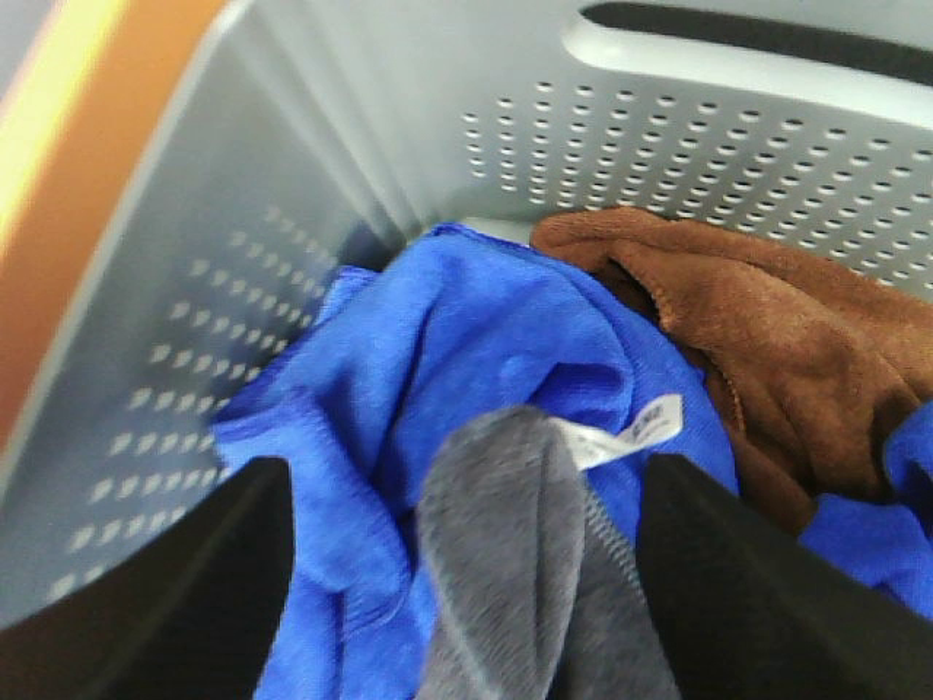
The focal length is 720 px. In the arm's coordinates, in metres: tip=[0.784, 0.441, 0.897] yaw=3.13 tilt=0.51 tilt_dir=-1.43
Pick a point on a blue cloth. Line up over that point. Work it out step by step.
Blue cloth: pixel (467, 336)
Going straight down, the gripper lands at: (473, 485)
Error right in the image ≈ -0.005 m
Error up in the image ≈ 0.039 m
Image right, in the arm's axes = (cos(yaw), sin(yaw)) = (cos(3.13), sin(3.13)) = (-1.000, 0.012)
Image up, in the arm's axes = (-sin(yaw), cos(yaw)) = (-0.012, -1.000)
Move = error right * image right + error up * image up = -0.005 * (-1.000, 0.012) + 0.039 * (-0.012, -1.000) = (0.005, -0.039) m
Target = tip + move = (0.784, 0.441) + (0.005, -0.039) = (0.789, 0.402) m
Length of the move = sqrt(0.005^2 + (-0.039)^2) = 0.039 m
Already lined up (within 0.02 m)? 0.039 >= 0.02, so no
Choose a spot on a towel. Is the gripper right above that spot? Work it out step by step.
Towel: pixel (503, 547)
Going straight down, the gripper lands at: (473, 485)
Error right in the image ≈ 0.006 m
Error up in the image ≈ -0.013 m
Image right, in the arm's axes = (cos(yaw), sin(yaw)) = (cos(3.13), sin(3.13)) = (-1.000, 0.012)
Image up, in the arm's axes = (-sin(yaw), cos(yaw)) = (-0.012, -1.000)
Move = error right * image right + error up * image up = 0.006 * (-1.000, 0.012) + (-0.013) * (-0.012, -1.000) = (-0.006, 0.013) m
Target = tip + move = (0.784, 0.441) + (-0.006, 0.013) = (0.778, 0.454) m
Length of the move = sqrt((-0.006)^2 + 0.013^2) = 0.014 m
Lined up (within 0.02 m)? 0.014 < 0.02, so yes
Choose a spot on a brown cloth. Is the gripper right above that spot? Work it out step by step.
Brown cloth: pixel (758, 321)
Going straight down, the gripper lands at: (473, 485)
Error right in the image ≈ 0.090 m
Error up in the image ≈ 0.048 m
Image right, in the arm's axes = (cos(yaw), sin(yaw)) = (cos(3.13), sin(3.13)) = (-1.000, 0.012)
Image up, in the arm's axes = (-sin(yaw), cos(yaw)) = (-0.012, -1.000)
Move = error right * image right + error up * image up = 0.090 * (-1.000, 0.012) + 0.048 * (-0.012, -1.000) = (-0.091, -0.047) m
Target = tip + move = (0.784, 0.441) + (-0.091, -0.047) = (0.693, 0.394) m
Length of the move = sqrt((-0.091)^2 + (-0.047)^2) = 0.102 m
Lined up (within 0.02 m)? 0.102 >= 0.02, so no
